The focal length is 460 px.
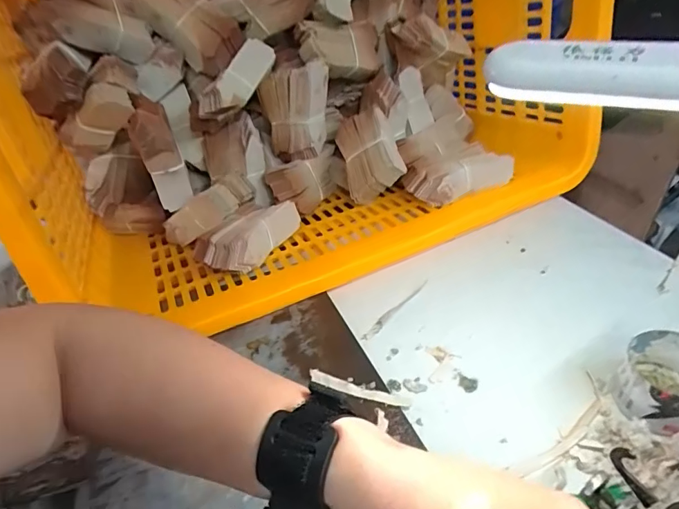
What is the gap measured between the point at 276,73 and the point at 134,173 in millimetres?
225

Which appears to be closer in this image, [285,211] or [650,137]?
[285,211]

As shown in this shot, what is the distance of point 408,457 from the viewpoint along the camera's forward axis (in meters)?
0.193

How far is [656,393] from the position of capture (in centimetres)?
34.5

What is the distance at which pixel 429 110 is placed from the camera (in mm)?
664

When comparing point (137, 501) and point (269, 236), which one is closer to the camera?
point (137, 501)

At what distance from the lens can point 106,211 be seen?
0.560 meters

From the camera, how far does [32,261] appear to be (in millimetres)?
355

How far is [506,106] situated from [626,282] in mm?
298

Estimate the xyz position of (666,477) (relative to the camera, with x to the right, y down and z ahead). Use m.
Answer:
(0.232, 0.158, 0.325)

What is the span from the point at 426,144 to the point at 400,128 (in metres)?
0.058

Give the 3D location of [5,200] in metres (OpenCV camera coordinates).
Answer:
(-0.243, -0.040, 0.335)

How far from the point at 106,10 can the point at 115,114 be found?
0.141 m

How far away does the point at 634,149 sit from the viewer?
132.0 centimetres

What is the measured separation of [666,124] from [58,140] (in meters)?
1.410

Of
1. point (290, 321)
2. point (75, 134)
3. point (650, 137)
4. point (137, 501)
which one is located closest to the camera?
point (137, 501)

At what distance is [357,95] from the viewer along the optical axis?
66.0cm

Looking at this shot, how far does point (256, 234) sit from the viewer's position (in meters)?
0.507

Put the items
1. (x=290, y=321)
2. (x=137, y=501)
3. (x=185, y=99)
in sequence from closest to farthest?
(x=137, y=501)
(x=290, y=321)
(x=185, y=99)

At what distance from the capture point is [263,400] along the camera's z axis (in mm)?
224

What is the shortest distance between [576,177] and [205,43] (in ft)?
1.616

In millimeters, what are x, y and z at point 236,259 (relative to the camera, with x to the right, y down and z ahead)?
(-107, 5, 479)

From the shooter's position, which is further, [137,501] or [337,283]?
[337,283]
